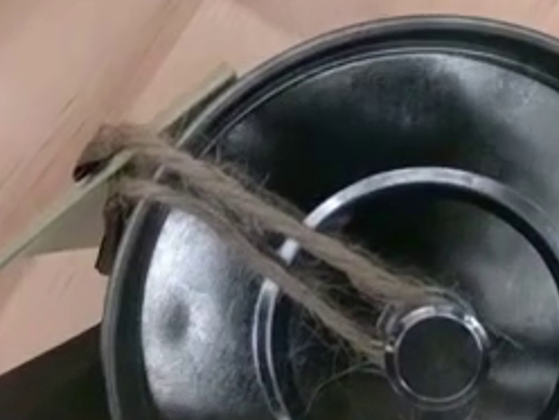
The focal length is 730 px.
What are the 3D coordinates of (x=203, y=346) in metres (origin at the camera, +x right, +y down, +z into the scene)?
(-0.009, 0.016, 0.086)

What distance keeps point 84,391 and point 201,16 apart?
110mm

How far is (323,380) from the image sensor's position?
0.086 meters

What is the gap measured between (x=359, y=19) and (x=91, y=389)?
0.114m

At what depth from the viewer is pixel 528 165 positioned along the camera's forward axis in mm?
83

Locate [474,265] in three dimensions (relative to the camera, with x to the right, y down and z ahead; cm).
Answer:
(2.3, 0.7, 8.4)

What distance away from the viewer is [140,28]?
17.3 centimetres

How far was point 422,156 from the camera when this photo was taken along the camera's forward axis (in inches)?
3.34

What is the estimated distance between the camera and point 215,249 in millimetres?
86

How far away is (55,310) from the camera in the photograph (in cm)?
17.7

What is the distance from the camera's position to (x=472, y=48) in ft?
0.274

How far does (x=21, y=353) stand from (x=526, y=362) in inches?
5.13

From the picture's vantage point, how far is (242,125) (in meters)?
0.086

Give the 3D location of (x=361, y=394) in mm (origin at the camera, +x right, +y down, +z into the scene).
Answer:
(10, 21, 85)

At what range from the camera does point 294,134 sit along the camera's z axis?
0.282ft

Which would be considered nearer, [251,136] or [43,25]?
[251,136]

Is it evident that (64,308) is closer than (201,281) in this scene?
No

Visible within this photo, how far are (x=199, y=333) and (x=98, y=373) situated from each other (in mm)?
12

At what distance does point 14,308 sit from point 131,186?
104 millimetres

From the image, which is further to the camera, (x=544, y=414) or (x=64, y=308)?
(x=64, y=308)

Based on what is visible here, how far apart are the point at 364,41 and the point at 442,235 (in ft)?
0.080
